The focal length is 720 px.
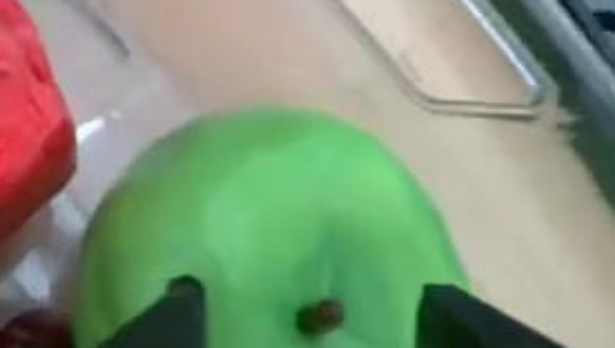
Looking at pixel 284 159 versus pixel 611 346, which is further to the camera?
pixel 611 346

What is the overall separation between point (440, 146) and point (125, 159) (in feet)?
0.322

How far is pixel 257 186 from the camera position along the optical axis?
121mm

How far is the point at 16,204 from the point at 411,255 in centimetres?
6.8

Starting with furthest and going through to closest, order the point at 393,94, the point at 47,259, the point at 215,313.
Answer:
the point at 393,94, the point at 47,259, the point at 215,313

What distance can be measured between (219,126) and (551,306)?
14.5 centimetres

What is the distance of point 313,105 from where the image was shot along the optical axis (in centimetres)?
21.6

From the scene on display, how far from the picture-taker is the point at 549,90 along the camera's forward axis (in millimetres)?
241

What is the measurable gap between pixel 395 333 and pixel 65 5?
129mm

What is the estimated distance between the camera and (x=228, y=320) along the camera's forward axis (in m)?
0.114

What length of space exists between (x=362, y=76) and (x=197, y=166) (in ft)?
0.367

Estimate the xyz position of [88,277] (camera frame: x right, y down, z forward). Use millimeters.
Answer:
(-38, 18, 123)

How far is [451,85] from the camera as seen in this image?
9.32 inches

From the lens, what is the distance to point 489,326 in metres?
0.088

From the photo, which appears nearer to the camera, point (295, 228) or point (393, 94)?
point (295, 228)

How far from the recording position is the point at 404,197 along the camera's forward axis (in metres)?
0.134

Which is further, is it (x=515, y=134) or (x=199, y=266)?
(x=515, y=134)

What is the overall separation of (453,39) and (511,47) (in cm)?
2.0

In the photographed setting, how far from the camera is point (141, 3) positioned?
7.95 inches

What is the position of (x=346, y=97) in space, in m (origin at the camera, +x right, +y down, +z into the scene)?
(0.011, -0.023, 0.221)

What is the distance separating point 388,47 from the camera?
0.231 meters

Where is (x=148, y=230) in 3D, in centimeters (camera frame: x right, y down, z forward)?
(-2.6, 0.9, 11.7)

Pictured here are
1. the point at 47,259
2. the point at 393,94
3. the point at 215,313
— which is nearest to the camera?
the point at 215,313
